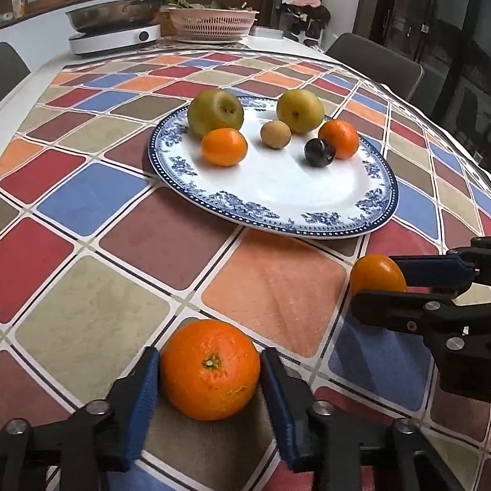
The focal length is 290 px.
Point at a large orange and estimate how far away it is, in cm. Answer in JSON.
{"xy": [208, 359], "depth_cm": 9.9}
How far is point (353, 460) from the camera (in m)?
0.053
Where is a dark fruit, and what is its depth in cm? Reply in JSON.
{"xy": [319, 152], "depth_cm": 20.7}
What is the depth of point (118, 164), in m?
0.215
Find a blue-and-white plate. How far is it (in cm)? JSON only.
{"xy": [273, 190], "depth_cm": 19.7}
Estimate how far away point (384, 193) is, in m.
0.195
